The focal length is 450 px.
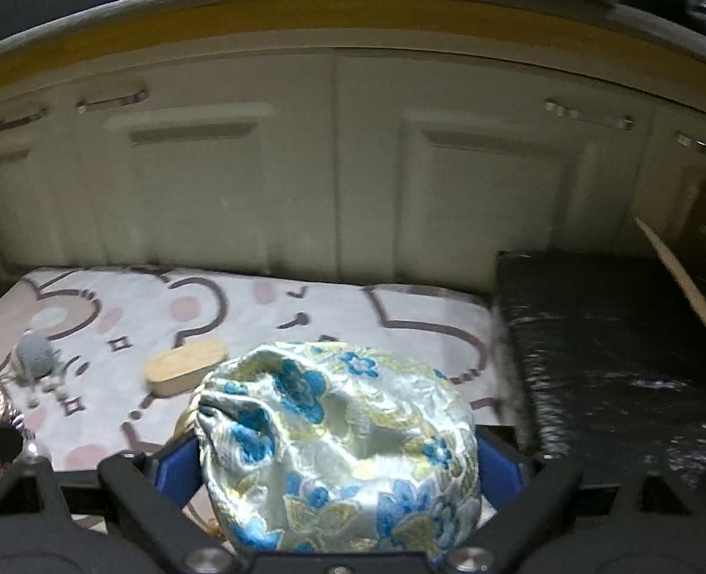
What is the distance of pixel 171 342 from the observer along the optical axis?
475mm

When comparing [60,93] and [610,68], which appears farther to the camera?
[60,93]

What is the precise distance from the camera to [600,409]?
311mm

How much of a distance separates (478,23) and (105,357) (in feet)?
1.70

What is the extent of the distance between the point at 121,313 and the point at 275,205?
0.24 meters

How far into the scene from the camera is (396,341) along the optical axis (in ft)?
1.59

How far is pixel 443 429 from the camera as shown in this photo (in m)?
0.11

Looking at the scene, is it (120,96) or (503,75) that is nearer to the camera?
(503,75)

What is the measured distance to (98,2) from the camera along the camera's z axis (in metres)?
0.34

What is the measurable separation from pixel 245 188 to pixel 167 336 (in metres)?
0.19

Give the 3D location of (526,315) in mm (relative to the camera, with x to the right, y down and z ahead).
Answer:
(167, 26, 407)

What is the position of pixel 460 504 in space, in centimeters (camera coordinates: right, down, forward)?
(2.8, 5.4, 10.2)

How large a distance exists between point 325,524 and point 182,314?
46.5 cm

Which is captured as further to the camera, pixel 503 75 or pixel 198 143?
pixel 198 143

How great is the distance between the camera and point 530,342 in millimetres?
381

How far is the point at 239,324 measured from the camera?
1.650 ft

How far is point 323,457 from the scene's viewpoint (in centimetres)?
10.0

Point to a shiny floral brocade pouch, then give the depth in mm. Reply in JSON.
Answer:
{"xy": [340, 444], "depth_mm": 105}
